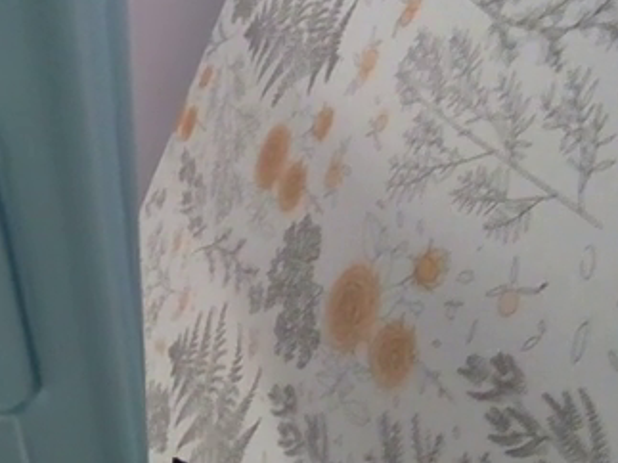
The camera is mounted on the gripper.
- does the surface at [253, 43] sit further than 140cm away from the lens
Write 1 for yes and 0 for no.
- 0
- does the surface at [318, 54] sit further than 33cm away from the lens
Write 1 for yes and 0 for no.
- 1
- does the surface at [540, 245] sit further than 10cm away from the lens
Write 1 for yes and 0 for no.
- 1
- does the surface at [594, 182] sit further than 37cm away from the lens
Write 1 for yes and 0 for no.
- 0
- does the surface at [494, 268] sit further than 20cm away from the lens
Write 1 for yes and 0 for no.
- 1
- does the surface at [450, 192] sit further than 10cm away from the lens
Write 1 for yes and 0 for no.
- 1
